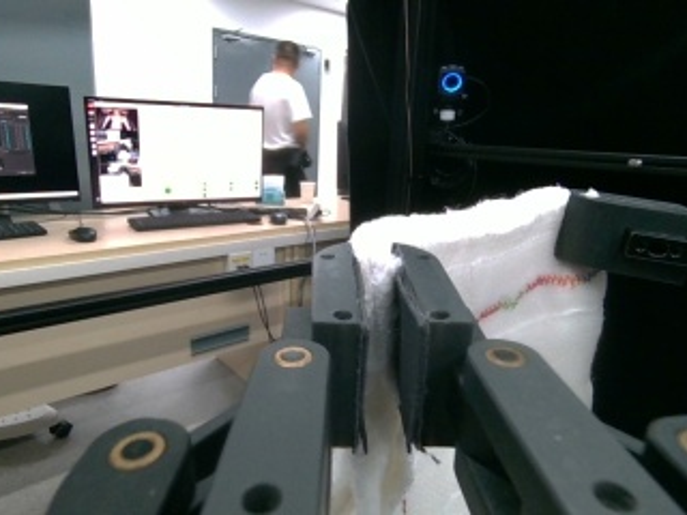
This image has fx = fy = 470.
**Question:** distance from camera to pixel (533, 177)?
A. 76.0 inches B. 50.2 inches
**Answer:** B

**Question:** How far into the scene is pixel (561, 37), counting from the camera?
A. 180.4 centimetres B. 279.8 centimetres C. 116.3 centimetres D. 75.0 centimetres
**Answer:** C

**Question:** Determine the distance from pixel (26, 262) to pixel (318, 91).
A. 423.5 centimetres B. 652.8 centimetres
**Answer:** A

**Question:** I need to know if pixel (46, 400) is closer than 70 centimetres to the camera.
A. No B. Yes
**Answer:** A

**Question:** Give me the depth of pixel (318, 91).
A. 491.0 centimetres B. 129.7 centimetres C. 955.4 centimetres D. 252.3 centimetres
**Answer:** A

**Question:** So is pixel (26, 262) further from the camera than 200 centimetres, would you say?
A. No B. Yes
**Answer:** A

